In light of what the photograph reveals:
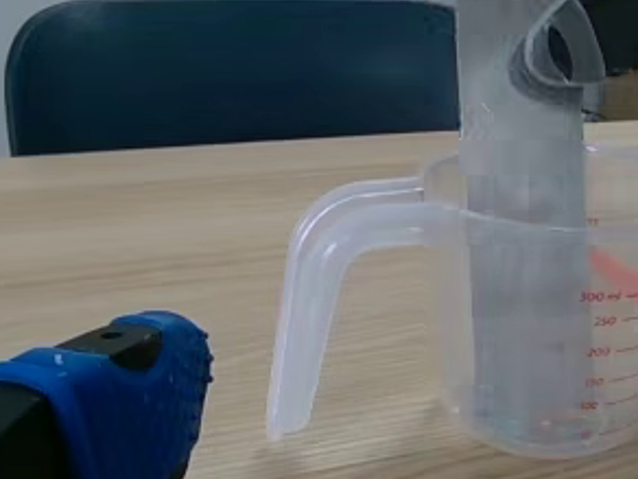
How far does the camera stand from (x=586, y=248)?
0.230 metres

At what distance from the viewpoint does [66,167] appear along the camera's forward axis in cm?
59.2

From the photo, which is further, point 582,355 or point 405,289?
point 405,289

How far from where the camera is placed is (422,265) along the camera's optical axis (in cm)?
43.7

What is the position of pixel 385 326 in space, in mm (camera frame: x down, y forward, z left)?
(38, 372, -29)

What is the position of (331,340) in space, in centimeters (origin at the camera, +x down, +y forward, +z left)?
(4.2, 35.9, -0.5)

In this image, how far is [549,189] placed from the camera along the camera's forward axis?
0.966ft

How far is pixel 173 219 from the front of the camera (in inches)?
19.64

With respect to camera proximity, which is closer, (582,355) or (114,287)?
(582,355)

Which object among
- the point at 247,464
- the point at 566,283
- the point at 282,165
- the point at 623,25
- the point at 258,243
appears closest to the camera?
the point at 566,283

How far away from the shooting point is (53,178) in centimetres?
56.7

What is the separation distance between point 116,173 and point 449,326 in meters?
0.355

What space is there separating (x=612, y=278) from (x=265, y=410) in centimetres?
13.6

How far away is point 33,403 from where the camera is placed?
0.292 ft

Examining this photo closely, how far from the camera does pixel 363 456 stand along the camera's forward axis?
0.281 metres

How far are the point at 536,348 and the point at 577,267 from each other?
31 mm

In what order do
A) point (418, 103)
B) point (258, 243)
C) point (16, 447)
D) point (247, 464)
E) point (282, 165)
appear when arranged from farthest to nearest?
point (418, 103) → point (282, 165) → point (258, 243) → point (247, 464) → point (16, 447)

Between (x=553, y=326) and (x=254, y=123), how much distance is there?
580mm

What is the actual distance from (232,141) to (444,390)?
1.737 ft

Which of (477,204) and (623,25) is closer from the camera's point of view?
(623,25)

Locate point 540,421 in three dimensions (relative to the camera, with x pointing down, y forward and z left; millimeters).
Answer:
(58, 264, -71)

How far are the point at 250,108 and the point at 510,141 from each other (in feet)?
1.725

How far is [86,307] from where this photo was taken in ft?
1.284
